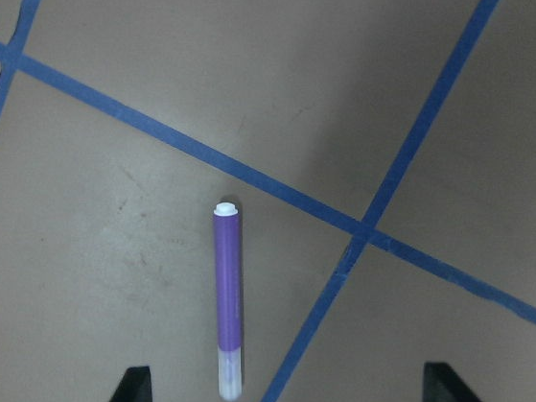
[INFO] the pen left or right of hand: left
